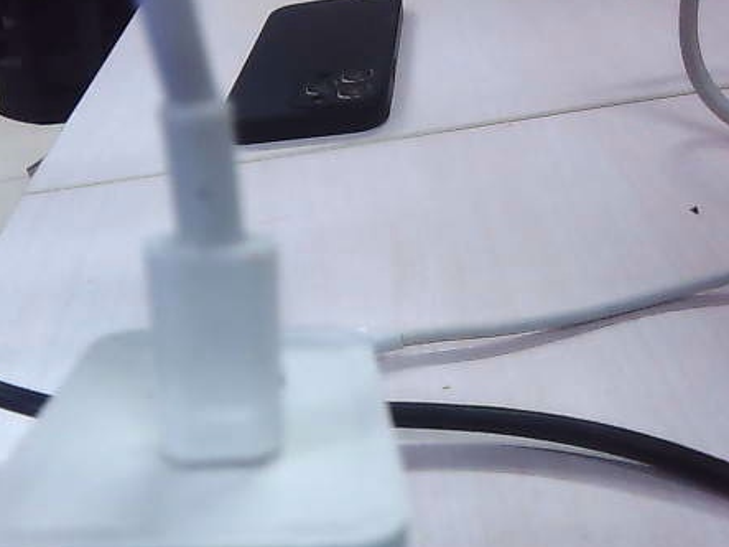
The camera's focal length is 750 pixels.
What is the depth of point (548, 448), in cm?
20.2
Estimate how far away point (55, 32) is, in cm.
151.3
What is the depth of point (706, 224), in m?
0.260
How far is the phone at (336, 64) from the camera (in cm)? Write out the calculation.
Physical span ≈ 8.4 cm
Endpoints: (240, 76), (395, 58)
Span in pixels = √((395 − 240)² + (76 − 58)²) = 156 px
Depth = focal length × physical span ÷ span in pixels = 750 × 8.4 ÷ 156 = 40.4 cm
